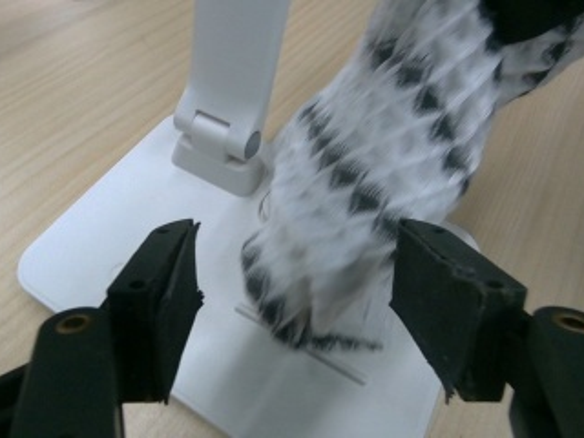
Operator: The spot at (353, 137) vs the spot at (46, 267): is the first one nearer the camera? Return a boolean.
Robot: True
Operator: Guess how far the spot at (371, 132) is from the lens.
Robot: 12.8 cm.
Operator: distance camera the spot at (135, 176)
Robot: 18.5 cm.
Operator: which one is more distant the spot at (280, 249) or the spot at (50, 148)
Robot: The spot at (50, 148).
